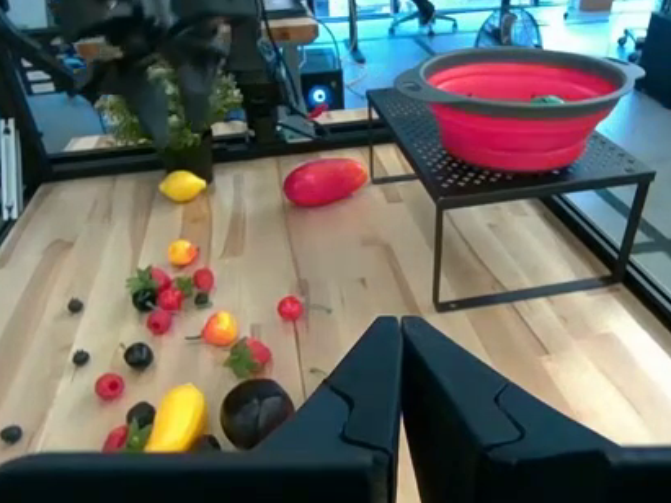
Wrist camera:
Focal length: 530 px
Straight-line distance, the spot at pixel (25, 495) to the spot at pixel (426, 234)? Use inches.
25.5 inches.
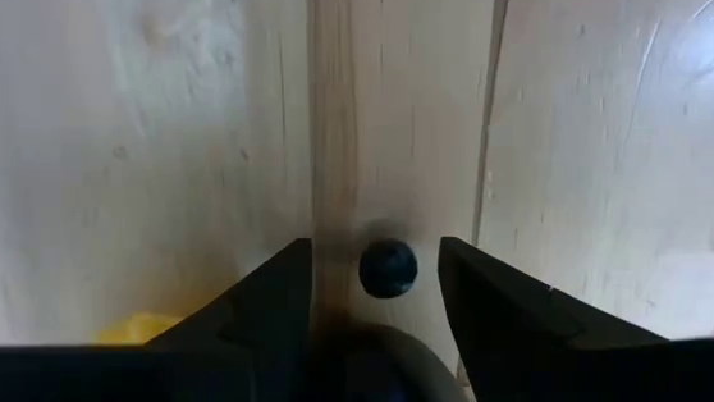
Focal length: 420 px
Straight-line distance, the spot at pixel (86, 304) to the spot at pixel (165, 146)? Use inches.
1.9 inches.
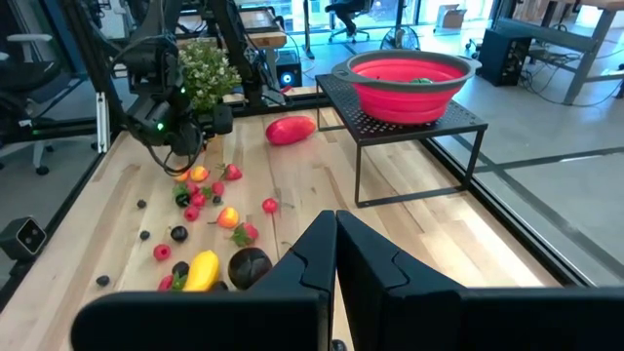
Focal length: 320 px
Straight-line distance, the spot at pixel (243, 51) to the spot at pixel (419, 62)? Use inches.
15.9 inches.
